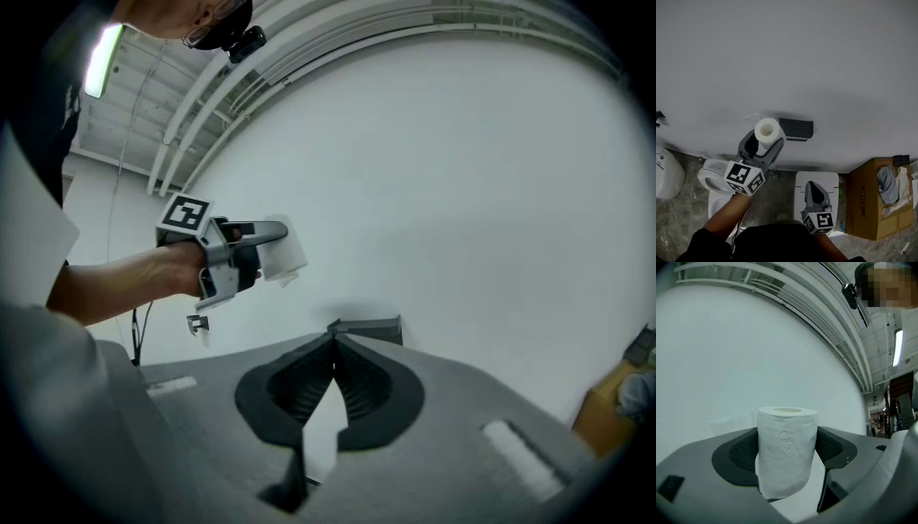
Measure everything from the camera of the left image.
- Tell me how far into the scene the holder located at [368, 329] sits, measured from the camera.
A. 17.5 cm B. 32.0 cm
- B.
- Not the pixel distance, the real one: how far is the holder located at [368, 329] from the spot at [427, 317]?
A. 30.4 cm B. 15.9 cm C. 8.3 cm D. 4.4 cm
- B.
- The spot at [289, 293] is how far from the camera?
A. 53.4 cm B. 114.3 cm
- A.
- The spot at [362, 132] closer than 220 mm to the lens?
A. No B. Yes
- A.
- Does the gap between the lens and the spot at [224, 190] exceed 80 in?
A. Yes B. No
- B.
